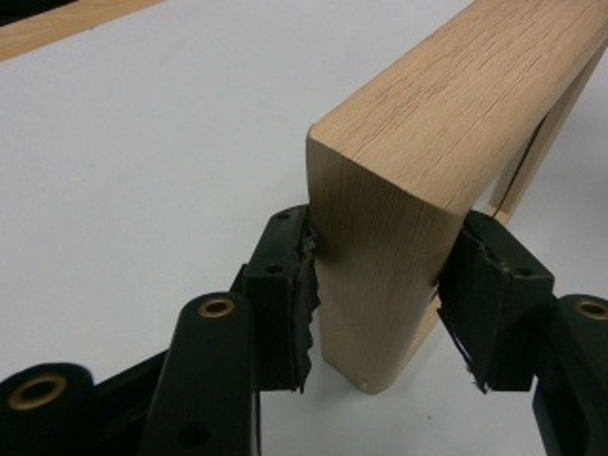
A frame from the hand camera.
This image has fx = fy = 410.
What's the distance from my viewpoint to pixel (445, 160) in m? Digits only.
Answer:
0.071
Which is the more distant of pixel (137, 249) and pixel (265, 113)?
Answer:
pixel (265, 113)
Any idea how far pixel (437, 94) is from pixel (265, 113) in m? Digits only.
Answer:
0.199
